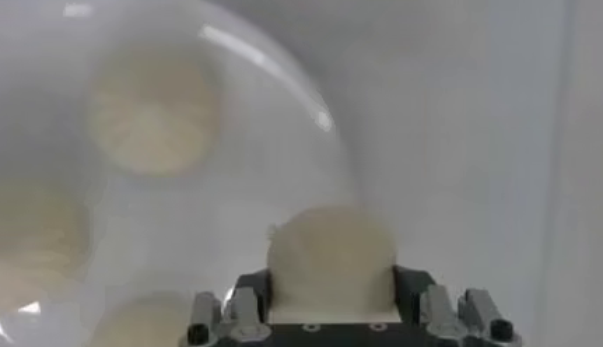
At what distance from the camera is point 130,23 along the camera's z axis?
28.9 centimetres

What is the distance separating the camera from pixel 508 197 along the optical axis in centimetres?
42.0

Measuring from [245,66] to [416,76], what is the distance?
0.149m

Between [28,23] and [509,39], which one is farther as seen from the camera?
[509,39]

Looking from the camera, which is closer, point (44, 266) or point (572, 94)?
point (44, 266)

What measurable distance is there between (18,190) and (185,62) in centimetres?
12.9

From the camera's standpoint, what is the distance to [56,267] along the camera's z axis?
29.2 centimetres

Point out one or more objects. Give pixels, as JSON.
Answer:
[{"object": "bun", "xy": [333, 259]}]

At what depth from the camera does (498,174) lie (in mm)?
414

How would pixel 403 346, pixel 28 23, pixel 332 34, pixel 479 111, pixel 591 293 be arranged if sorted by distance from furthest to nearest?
pixel 591 293
pixel 479 111
pixel 332 34
pixel 28 23
pixel 403 346

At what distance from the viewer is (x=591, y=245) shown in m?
0.440

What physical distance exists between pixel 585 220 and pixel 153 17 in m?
0.422

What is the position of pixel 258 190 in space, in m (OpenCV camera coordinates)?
(-0.031, 0.012, 0.331)

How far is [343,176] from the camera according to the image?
33.5cm

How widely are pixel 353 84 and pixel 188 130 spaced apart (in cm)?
13.3

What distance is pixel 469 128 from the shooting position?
401 millimetres

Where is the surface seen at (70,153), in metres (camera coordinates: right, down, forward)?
(-0.145, -0.013, 0.293)

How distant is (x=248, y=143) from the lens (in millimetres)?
327
